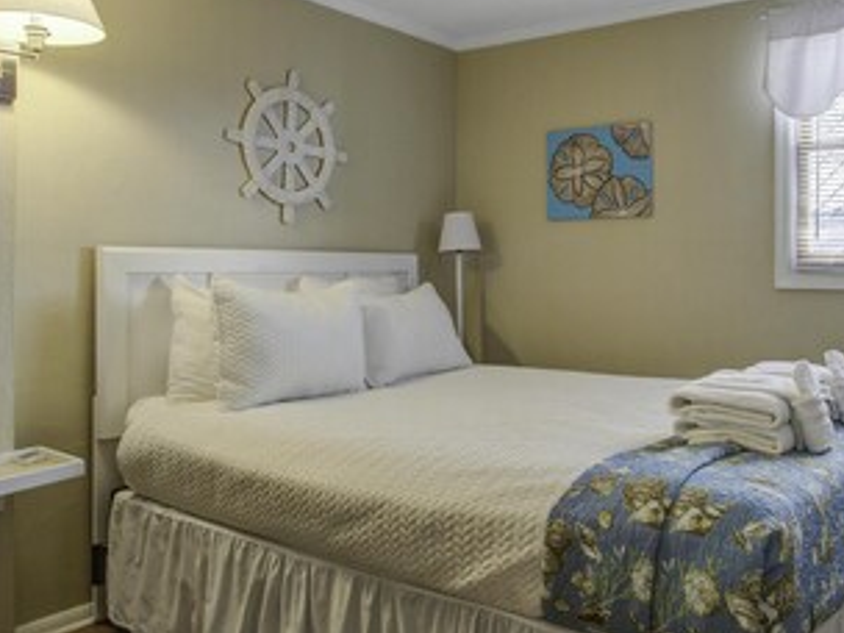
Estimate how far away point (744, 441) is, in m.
1.988
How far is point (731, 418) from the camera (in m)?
2.041
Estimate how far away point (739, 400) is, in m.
2.035
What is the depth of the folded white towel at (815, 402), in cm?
200.4
